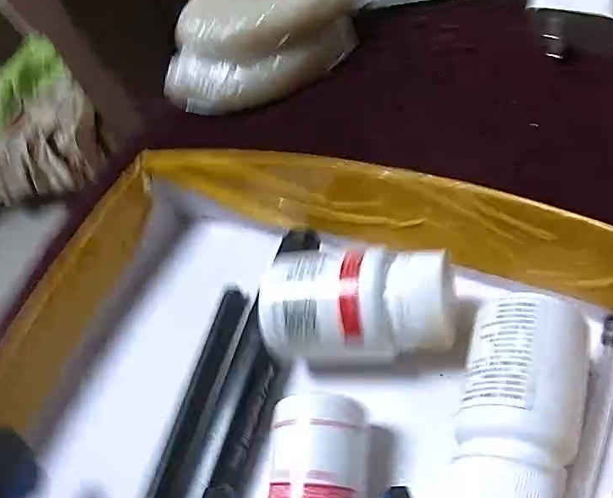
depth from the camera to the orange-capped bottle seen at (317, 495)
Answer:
Approximately 121mm
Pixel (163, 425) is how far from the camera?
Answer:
Approximately 181mm
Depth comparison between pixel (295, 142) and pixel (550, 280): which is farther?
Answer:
Pixel (295, 142)
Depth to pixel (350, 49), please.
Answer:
Approximately 295mm
